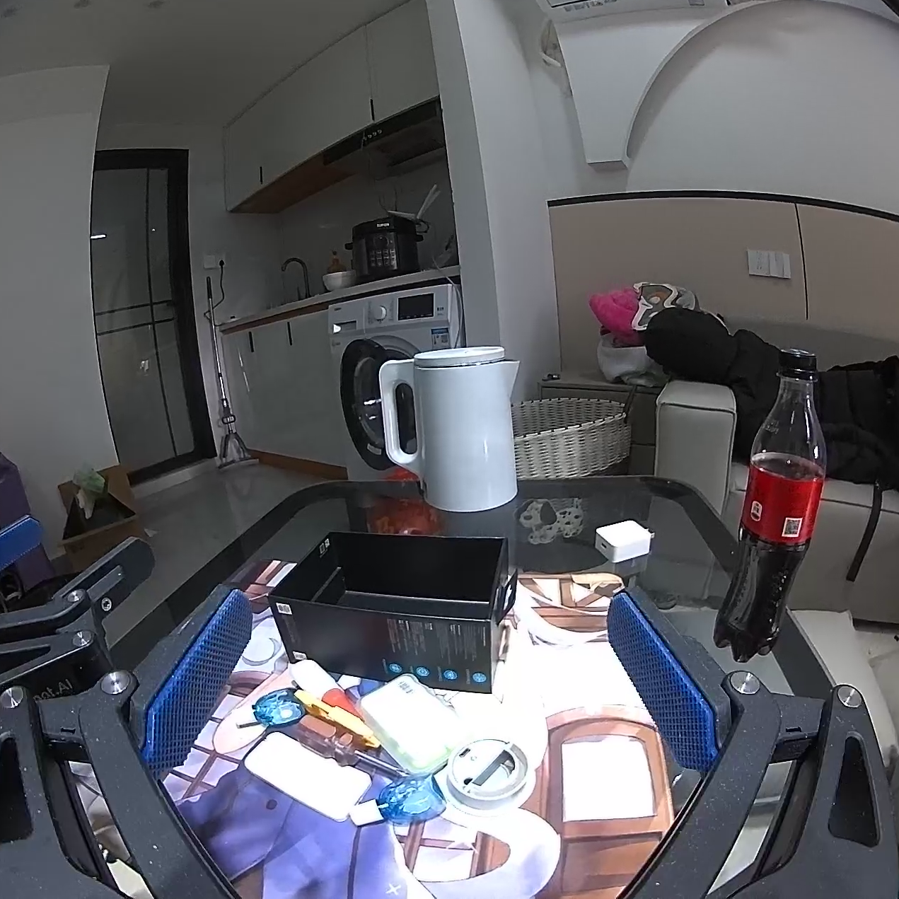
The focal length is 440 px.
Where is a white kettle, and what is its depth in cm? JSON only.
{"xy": [462, 460], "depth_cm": 60.1}
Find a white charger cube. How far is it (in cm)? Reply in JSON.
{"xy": [623, 540], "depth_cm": 44.6}
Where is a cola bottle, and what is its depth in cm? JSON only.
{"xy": [789, 450], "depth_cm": 21.1}
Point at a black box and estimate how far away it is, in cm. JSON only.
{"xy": [337, 593], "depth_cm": 42.0}
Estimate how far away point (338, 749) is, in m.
0.229
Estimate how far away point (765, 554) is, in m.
0.235
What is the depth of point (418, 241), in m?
1.628
